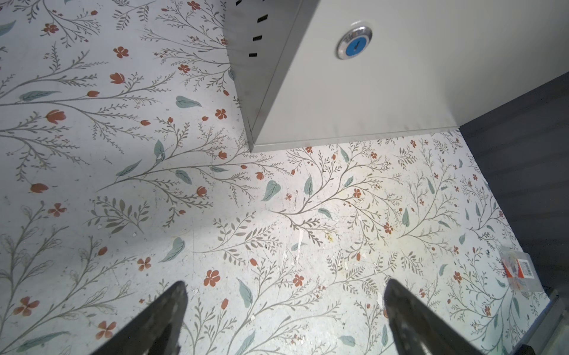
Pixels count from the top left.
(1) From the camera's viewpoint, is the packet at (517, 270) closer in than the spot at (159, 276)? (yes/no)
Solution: no
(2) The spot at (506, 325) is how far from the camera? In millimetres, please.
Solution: 362 mm
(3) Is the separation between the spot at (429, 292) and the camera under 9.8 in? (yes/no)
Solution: no
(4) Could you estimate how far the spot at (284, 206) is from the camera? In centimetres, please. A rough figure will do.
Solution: 28 cm
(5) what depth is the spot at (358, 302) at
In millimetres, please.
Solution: 274 mm
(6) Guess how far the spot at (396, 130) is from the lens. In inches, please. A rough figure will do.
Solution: 15 in
